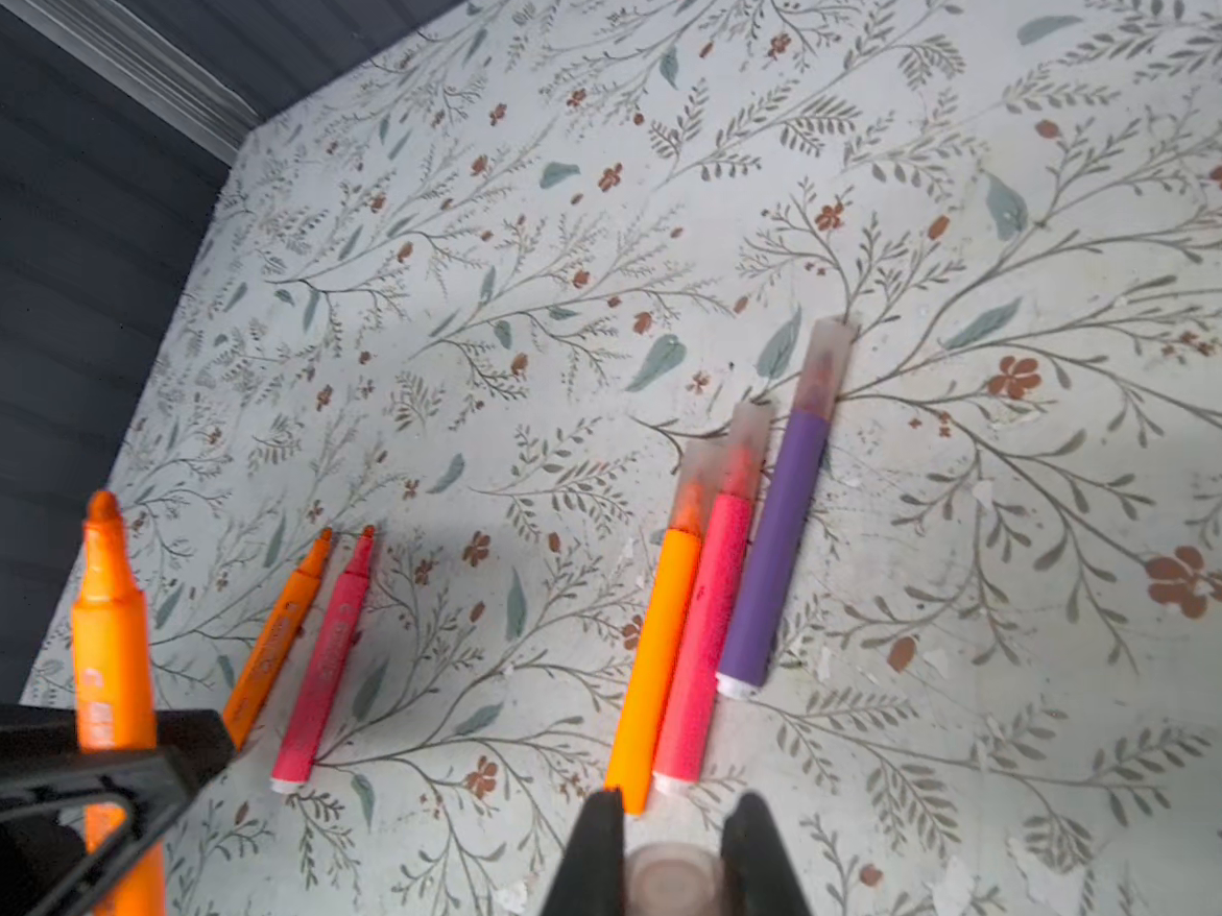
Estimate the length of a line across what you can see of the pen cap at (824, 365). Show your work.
Physical size ≈ 3.7 cm
Endpoints: (811, 414), (837, 319)
Size in the image = √((837 − 811)² + (414 − 319)²) = 98 px
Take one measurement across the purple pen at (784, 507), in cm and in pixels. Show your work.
Physical size ≈ 13.3 cm
Endpoints: (735, 697), (834, 319)
Size in the image = √((834 − 735)² + (697 − 319)²) = 391 px
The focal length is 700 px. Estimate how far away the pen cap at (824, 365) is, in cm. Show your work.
Depth = focal length × physical size ÷ size in the image = 700 × 3.7 ÷ 98 = 26.4 cm
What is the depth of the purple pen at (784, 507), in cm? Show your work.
Depth = focal length × physical size ÷ size in the image = 700 × 13.3 ÷ 391 = 23.8 cm
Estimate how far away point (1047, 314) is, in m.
0.237
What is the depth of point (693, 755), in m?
0.235
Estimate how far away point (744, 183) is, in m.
0.334
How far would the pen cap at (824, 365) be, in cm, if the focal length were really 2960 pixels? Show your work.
Depth = focal length × physical size ÷ size in the image = 2960 × 3.7 ÷ 98 = 111.8 cm
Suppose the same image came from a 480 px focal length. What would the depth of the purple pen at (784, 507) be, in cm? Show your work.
Depth = focal length × physical size ÷ size in the image = 480 × 13.3 ÷ 391 = 16.3 cm
